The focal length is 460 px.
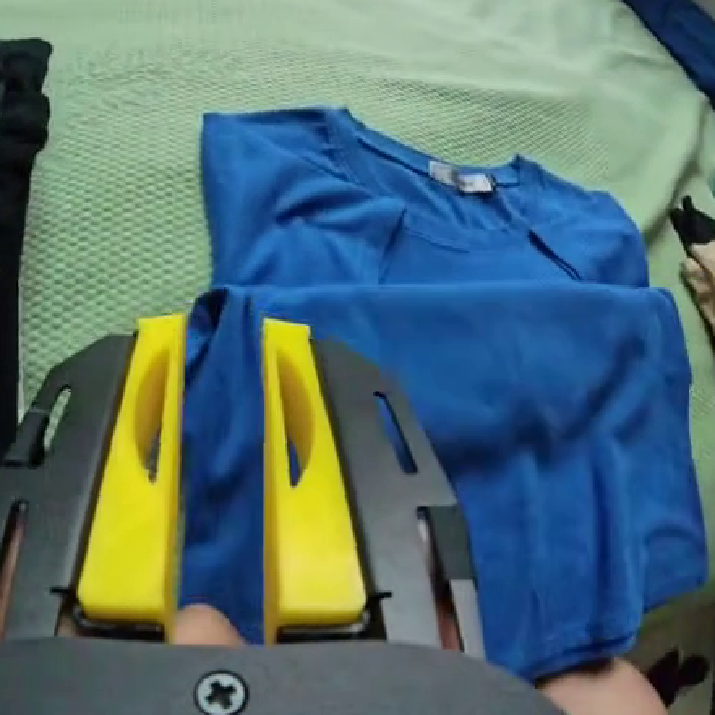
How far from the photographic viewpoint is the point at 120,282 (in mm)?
262

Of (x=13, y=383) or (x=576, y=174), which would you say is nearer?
(x=13, y=383)

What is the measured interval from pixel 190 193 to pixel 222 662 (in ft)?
1.034

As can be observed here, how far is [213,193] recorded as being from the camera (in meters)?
0.298

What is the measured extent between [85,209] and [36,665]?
304 millimetres

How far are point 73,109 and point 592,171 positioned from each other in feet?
1.941

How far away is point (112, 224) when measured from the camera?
270 millimetres

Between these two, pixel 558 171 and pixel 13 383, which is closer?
pixel 13 383

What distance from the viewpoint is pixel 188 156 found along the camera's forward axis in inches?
12.23

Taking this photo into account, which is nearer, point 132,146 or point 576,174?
point 132,146

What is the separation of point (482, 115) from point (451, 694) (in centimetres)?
54.7

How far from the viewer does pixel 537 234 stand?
435mm

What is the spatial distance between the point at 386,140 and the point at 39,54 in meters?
0.308

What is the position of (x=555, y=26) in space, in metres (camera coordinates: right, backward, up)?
(0.439, -0.753, 0.637)

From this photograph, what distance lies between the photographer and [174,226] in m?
0.289

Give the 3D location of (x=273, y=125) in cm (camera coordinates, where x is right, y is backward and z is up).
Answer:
(-6.1, -34.5, 19.2)

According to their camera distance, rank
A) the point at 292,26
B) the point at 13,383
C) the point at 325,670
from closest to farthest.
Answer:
the point at 325,670 → the point at 13,383 → the point at 292,26

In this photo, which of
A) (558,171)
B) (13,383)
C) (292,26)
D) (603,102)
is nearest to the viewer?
(13,383)

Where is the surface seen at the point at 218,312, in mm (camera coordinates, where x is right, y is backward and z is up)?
(-84, -268, 28)

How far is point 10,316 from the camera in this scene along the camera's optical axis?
20.1 cm

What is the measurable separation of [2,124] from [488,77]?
1.813ft

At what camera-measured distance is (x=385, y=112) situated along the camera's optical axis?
417 mm

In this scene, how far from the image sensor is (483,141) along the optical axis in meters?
0.465
